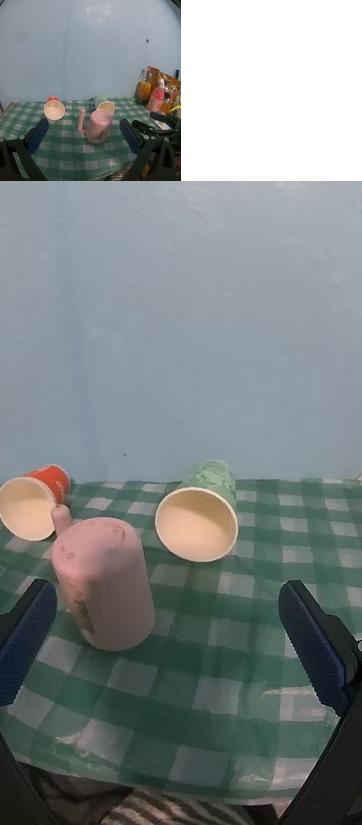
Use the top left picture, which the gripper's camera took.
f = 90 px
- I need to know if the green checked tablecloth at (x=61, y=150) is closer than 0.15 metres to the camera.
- No.
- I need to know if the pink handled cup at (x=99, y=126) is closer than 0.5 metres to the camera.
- Yes.
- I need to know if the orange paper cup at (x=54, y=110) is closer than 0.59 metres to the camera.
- Yes.
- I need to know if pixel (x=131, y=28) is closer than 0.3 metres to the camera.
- No.
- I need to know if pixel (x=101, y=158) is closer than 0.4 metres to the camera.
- Yes.
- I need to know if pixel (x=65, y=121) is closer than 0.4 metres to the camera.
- Yes.
